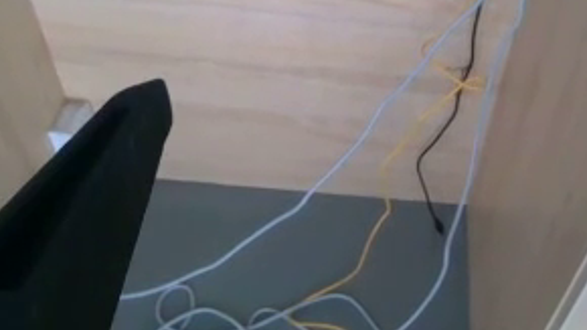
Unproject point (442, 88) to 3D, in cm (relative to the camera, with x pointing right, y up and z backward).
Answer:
(24.1, 12.2, -106.6)

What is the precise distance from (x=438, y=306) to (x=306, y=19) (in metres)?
0.534

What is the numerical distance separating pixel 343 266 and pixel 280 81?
0.346 metres

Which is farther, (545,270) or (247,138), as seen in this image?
(247,138)

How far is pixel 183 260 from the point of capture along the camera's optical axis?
1.249m

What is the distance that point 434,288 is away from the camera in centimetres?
117.8

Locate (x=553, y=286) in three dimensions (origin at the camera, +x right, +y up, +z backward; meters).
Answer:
(0.271, -0.128, -0.685)

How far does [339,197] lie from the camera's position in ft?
4.272

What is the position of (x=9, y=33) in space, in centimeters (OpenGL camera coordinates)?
(-41.1, 19.3, -104.6)

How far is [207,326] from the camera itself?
3.852 feet

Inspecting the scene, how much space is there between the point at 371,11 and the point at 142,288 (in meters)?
0.623

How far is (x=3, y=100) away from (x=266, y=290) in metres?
0.512

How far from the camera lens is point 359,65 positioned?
3.524 ft

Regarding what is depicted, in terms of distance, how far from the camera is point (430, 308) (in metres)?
1.156

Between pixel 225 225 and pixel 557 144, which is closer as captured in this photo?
pixel 557 144

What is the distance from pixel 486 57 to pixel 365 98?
21.8 cm

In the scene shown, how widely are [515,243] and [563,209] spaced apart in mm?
197

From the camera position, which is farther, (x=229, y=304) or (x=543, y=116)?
(x=229, y=304)

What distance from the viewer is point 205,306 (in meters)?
1.192

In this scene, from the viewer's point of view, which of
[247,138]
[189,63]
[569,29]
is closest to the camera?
[569,29]

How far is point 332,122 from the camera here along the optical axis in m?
1.178

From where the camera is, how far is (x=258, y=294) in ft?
3.928

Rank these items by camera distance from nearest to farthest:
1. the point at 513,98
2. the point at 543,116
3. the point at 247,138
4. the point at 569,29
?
1. the point at 569,29
2. the point at 543,116
3. the point at 513,98
4. the point at 247,138
